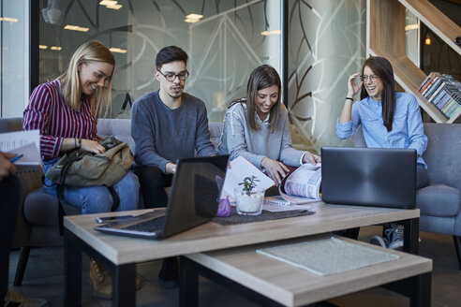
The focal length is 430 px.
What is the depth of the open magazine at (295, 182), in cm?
193.2
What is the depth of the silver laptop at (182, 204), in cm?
121.5
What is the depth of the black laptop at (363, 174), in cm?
168.9
